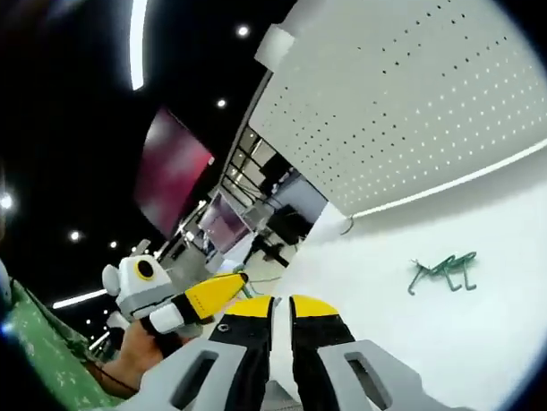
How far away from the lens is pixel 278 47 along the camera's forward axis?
2006 millimetres

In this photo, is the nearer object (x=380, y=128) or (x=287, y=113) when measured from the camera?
(x=380, y=128)

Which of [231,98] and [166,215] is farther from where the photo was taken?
[231,98]

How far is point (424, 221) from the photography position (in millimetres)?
246

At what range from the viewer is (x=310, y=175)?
0.462m

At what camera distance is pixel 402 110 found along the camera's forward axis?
0.696ft

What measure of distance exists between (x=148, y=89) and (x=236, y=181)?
4.441m

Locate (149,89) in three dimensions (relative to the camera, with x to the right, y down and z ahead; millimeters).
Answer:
(-1720, -1588, 1796)

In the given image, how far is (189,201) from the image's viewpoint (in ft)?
2.430

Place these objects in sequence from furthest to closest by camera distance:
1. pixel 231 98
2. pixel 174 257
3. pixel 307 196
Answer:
pixel 174 257
pixel 231 98
pixel 307 196

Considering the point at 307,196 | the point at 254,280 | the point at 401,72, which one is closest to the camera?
the point at 401,72

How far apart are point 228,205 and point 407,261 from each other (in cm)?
68.1

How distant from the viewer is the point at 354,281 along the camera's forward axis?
30.1 cm

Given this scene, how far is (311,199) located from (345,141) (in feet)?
6.781

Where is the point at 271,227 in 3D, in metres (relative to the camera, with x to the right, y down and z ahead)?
(-0.027, 0.336, 2.827)

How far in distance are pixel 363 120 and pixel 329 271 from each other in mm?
317

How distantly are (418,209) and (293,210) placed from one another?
239.9cm

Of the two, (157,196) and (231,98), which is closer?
(157,196)

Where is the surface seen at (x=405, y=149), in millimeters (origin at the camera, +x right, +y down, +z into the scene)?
(224, -98, 254)

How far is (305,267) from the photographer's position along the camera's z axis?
49.6 centimetres

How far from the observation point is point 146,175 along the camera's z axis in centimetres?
75.5

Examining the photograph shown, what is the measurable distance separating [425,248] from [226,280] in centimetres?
27.7

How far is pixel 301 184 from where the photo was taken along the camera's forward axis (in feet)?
7.556
